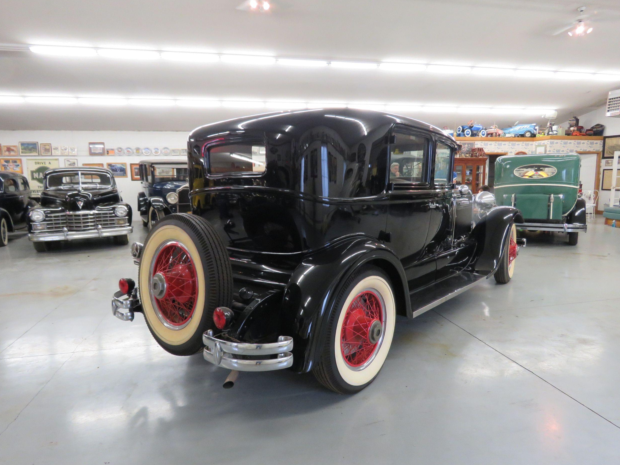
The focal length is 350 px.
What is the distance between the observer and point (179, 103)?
34.9ft

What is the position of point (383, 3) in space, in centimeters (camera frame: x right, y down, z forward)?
(131, -409, 623)

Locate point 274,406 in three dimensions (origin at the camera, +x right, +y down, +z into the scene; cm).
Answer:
(-21, 101, 204)

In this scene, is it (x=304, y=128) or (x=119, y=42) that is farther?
(x=119, y=42)

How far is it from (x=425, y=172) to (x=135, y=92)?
9.39 metres

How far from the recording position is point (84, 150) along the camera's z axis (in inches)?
471

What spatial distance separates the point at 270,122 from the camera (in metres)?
2.25

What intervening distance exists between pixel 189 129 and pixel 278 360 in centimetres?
1246

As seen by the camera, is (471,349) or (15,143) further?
(15,143)

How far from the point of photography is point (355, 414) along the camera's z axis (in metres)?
1.96

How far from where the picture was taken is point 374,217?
8.04ft

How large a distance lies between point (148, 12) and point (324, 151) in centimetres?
586

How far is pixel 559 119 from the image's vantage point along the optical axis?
14968mm

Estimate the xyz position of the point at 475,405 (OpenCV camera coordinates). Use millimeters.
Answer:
(955, 999, 2022)

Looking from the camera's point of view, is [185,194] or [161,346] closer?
[161,346]

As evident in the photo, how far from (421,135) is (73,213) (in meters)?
6.53

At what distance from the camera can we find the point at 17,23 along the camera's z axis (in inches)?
245

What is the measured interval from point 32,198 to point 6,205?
116 cm

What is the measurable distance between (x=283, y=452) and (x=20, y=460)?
124cm

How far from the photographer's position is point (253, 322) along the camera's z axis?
6.22ft

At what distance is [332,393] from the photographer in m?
2.18

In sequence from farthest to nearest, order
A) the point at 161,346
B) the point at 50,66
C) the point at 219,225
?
1. the point at 50,66
2. the point at 219,225
3. the point at 161,346

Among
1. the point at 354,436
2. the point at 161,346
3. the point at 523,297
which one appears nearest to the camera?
the point at 354,436
